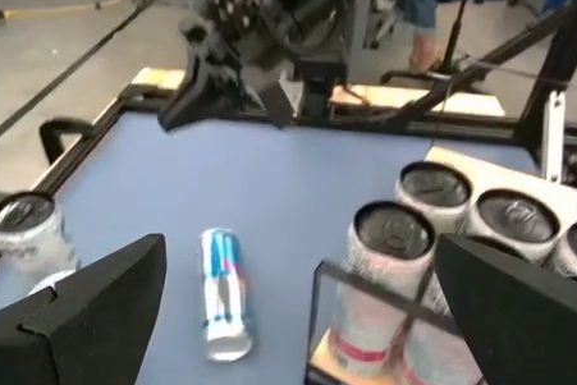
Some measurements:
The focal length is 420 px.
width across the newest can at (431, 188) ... 2.0 inches
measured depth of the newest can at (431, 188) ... 12.1 inches
